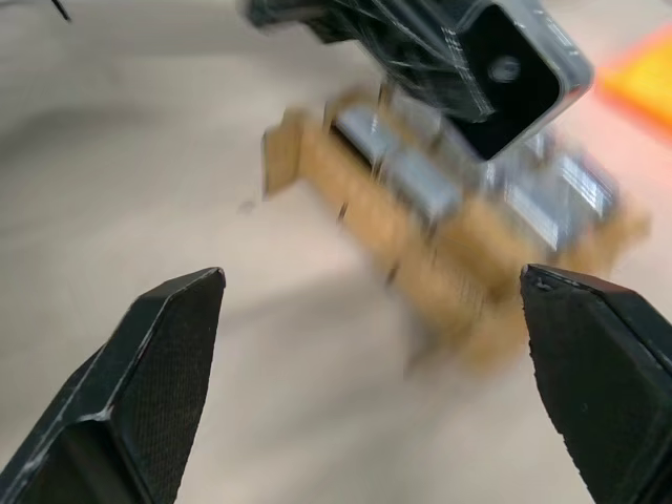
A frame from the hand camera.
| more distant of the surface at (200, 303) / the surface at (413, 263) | surface at (413, 263) |
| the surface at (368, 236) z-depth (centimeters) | 23.1 |
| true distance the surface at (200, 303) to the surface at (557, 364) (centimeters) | 7.3 |
